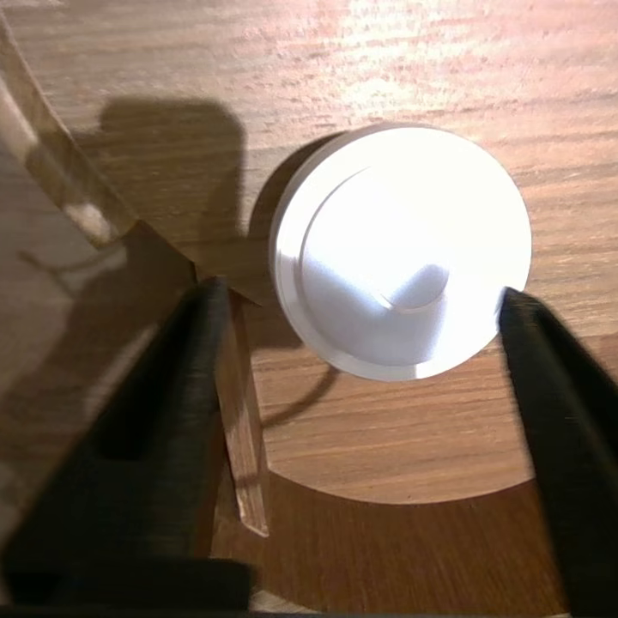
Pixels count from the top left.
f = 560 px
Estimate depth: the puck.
Maybe 0.152 m.
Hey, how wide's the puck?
Maybe 0.075 m.
